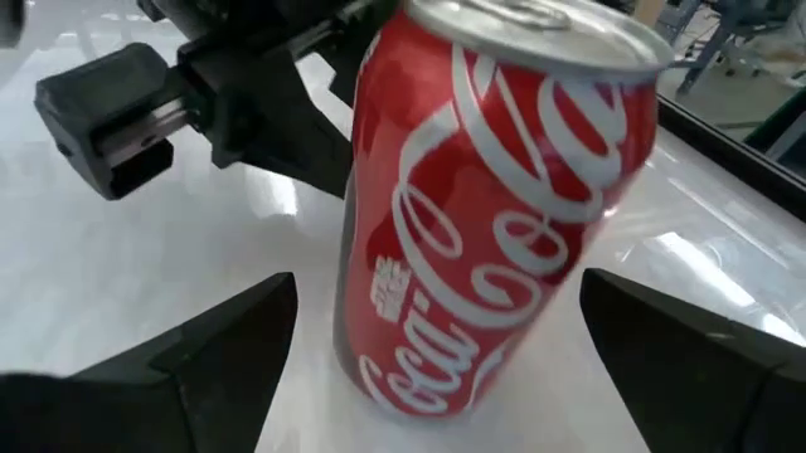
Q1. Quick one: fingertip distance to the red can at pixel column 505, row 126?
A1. About 5.3 centimetres.

